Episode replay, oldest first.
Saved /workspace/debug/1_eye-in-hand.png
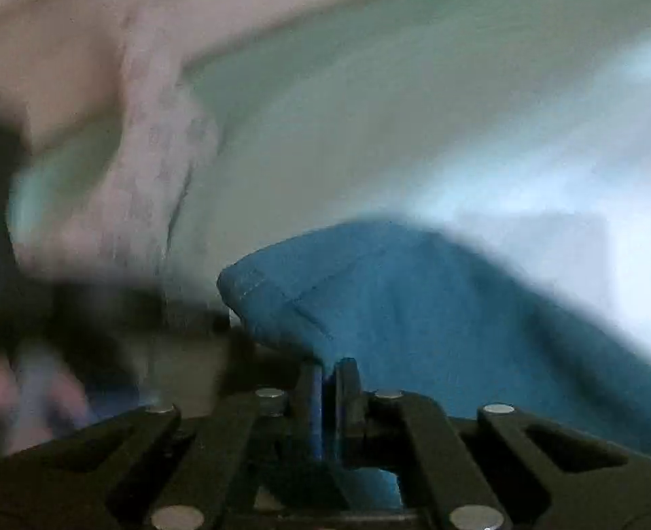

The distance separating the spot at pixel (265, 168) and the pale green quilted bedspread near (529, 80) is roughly 25.8 cm.
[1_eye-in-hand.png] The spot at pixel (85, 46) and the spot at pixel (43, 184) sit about 17.2 cm from each other.
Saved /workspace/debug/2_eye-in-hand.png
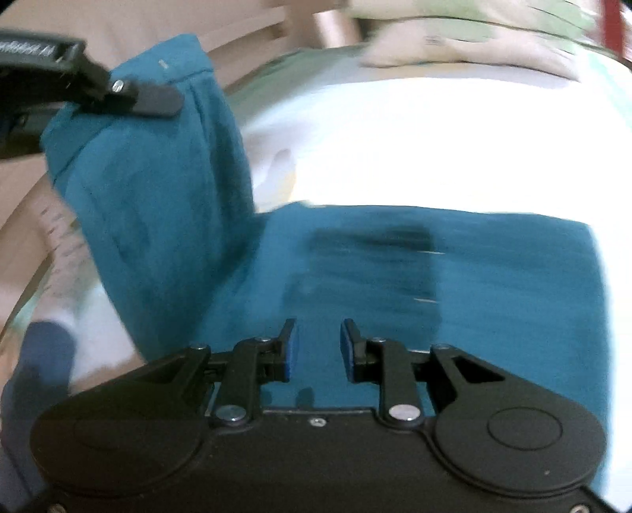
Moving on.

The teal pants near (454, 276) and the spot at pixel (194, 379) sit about 19.3 cm from each other.
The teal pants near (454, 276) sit 20.7 cm from the camera.
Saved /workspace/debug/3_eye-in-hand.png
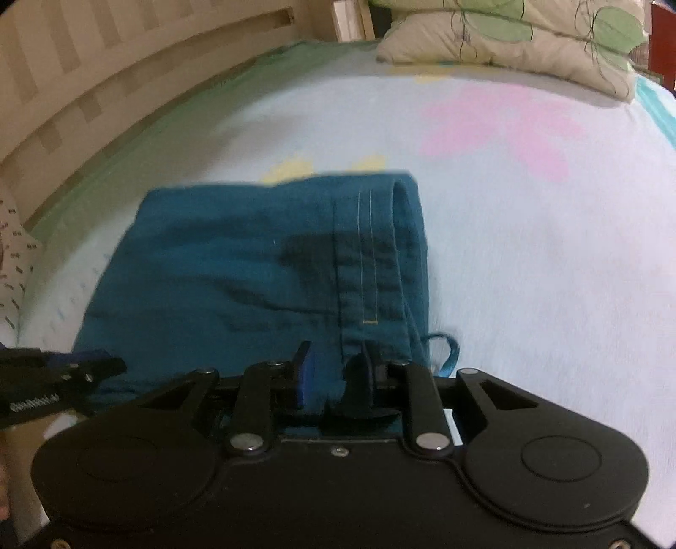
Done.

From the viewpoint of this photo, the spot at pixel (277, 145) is 38.0 cm away.
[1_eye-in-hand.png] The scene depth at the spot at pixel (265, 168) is 43.1 cm.
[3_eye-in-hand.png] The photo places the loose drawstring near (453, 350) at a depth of 16.3 cm.
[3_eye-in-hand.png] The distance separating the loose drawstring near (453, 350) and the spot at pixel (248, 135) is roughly 43.3 cm.
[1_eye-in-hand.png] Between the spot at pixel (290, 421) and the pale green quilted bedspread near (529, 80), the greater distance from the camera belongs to the pale green quilted bedspread near (529, 80).
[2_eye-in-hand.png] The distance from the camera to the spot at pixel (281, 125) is 51.3 cm.
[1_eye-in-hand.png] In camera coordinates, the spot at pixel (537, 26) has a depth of 50.7 cm.
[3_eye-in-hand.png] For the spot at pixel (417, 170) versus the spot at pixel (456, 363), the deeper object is the spot at pixel (417, 170).
